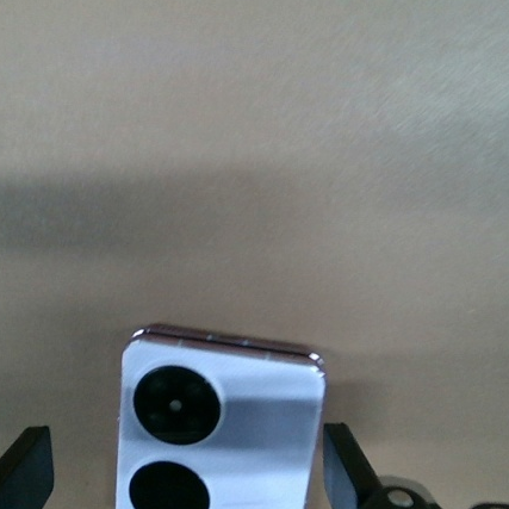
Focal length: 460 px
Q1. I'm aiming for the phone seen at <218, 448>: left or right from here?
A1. Right

